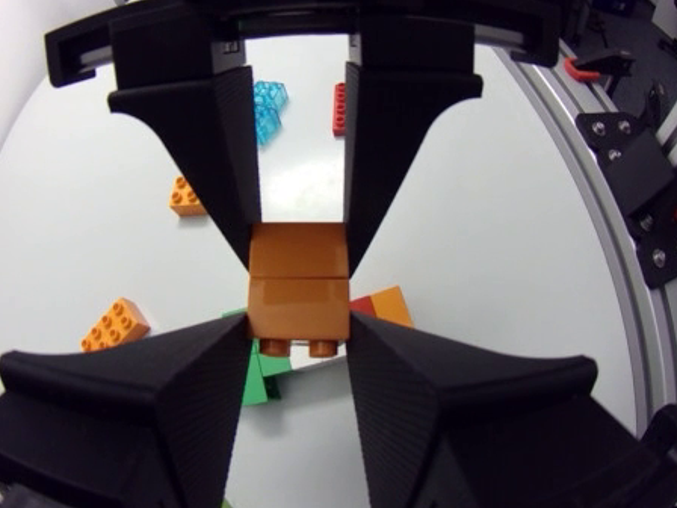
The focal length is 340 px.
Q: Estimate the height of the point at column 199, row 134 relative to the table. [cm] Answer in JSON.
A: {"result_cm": 17.8}
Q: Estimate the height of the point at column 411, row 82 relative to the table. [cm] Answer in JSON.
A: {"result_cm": 18.2}
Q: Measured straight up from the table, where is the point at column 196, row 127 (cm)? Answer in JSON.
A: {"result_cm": 18.1}
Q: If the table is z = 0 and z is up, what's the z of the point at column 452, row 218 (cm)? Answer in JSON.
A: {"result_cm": 0.0}
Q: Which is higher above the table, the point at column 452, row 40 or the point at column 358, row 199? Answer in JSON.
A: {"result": "point at column 452, row 40"}
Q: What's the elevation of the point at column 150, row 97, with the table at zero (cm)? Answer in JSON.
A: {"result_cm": 19.1}
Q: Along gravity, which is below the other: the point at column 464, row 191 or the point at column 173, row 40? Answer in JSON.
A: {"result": "point at column 464, row 191"}
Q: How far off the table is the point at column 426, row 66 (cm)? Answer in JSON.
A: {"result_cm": 18.3}
